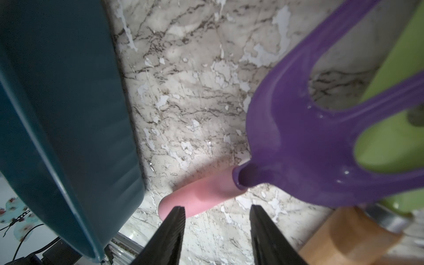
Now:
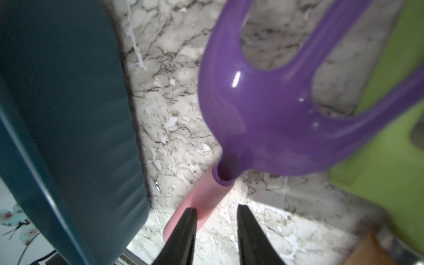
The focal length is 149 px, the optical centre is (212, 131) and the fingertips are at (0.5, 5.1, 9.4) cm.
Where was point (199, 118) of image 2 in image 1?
[188, 95]
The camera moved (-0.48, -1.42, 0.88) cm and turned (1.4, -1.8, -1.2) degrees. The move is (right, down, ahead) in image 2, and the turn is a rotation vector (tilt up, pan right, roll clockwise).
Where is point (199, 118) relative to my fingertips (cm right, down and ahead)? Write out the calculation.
Same point in image 1: (188, 95)
Lens distortion: small
With the camera's turn undone = (188, 95) rotated by (-1.4, 1.8, 1.2) degrees = (194, 99)
Parallax in y = 99 - 118 = -19 px
Pixels from centre = 99 - 131 = -32 px
Depth = (focal length × move down - pixels from centre × move ahead) / parallax = (149 × (-1.42) - (-32) × 0.88) / (-19) = (-211.58 - (-28.16)) / (-19) = -183.42 / (-19) = 9.7 cm
Right of the camera = (x - centre x) × depth / focal length = (199 - 212) × 9.7 / 149 = -0.8 cm
Down from the camera = (y - centre y) × depth / focal length = (118 - 131) × 9.7 / 149 = -0.8 cm
Offset = (right, down, depth) - fingertips = (-0.8, -0.8, 9.7) - (0.5, 5.1, 9.4) = (-1.3, -5.9, 0.3) cm
Between the fingers? no
